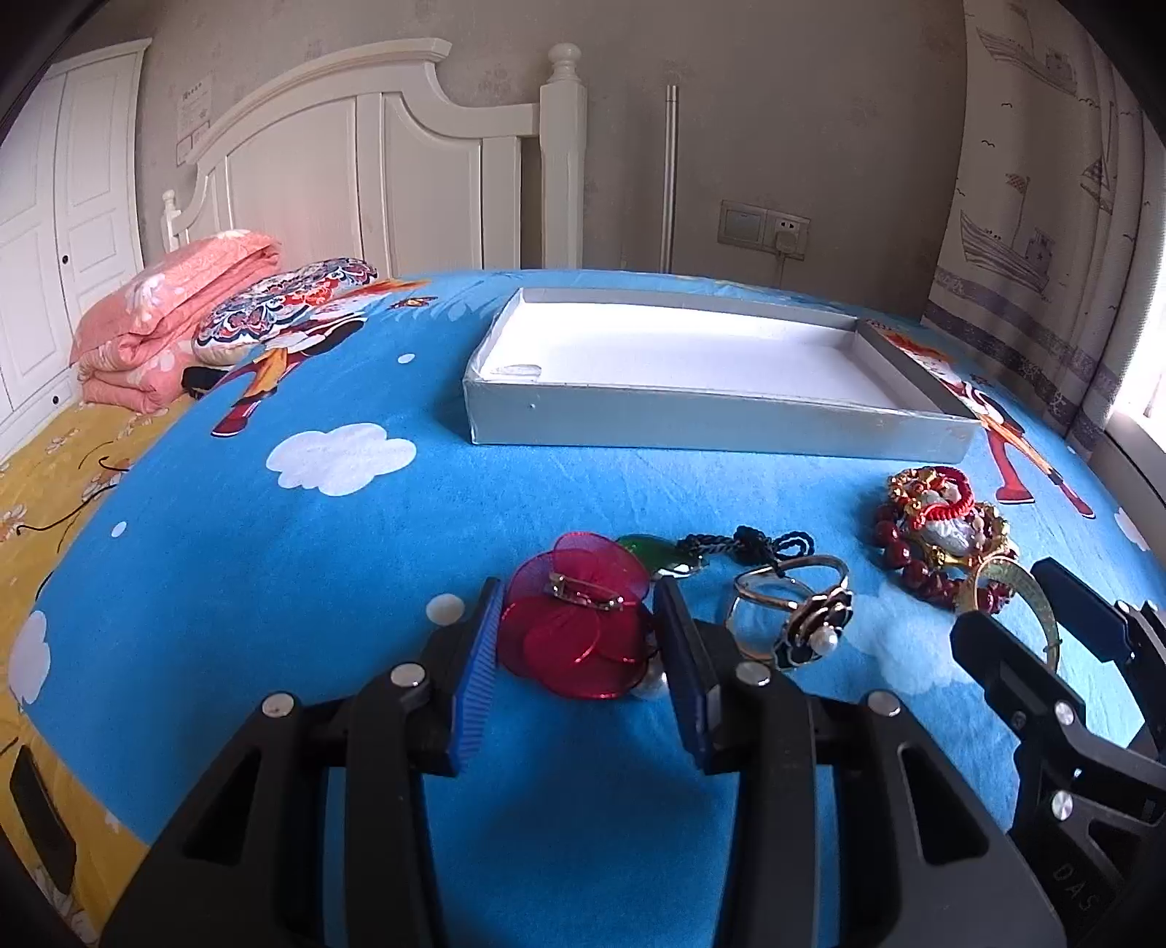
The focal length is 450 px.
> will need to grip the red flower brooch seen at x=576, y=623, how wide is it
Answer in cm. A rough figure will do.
4
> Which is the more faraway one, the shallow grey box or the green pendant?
shallow grey box
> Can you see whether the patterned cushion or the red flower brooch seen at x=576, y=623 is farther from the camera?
patterned cushion
